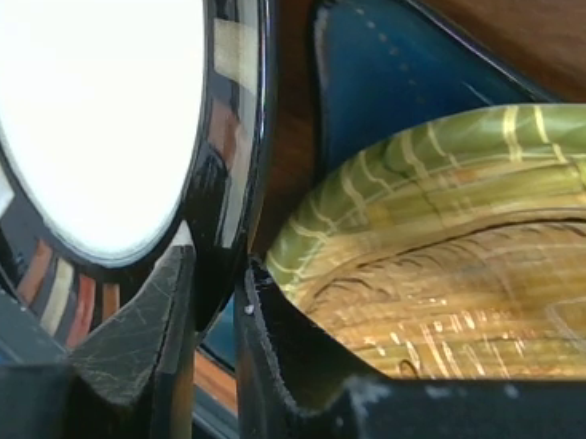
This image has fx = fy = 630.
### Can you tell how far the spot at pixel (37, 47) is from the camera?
8.2 inches.

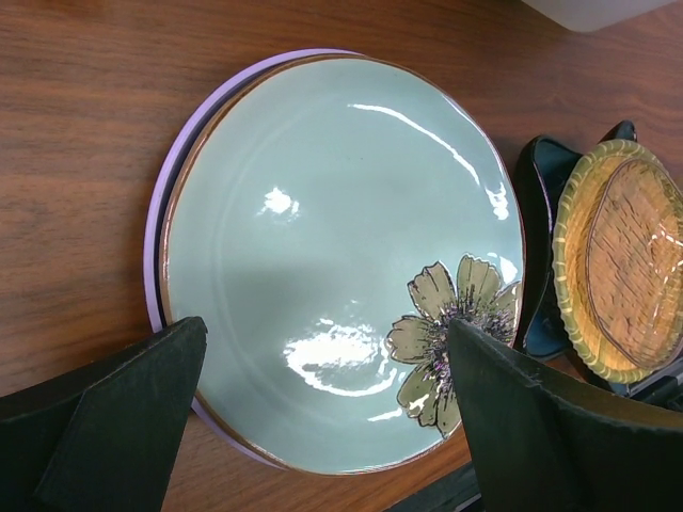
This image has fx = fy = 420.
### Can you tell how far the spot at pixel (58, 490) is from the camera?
2.8 inches.

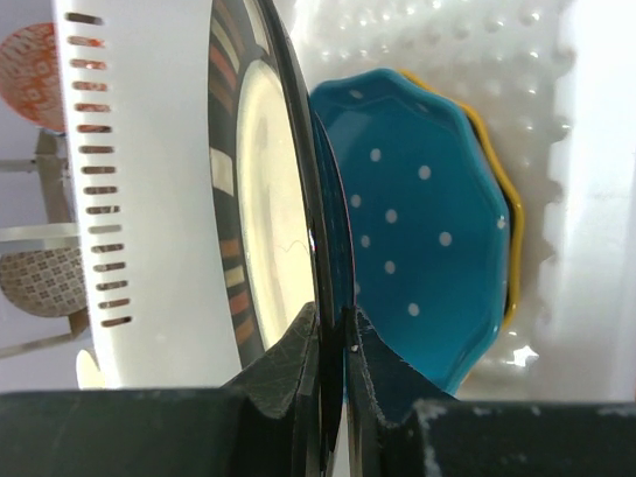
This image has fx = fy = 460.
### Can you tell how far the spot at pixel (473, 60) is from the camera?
9.6 inches.

